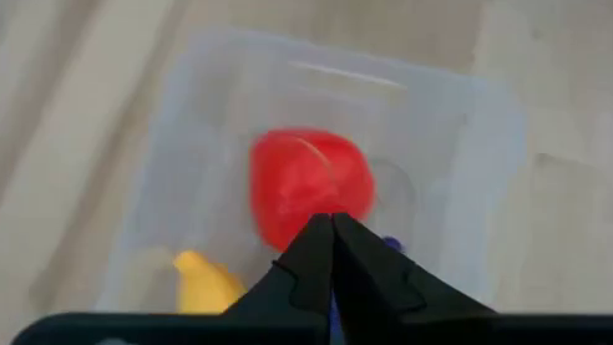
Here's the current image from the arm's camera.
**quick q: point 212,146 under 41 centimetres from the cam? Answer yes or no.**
yes

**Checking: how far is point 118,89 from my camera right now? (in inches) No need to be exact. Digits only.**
9

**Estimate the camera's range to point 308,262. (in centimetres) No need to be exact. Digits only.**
7

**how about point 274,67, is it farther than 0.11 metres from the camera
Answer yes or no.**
yes

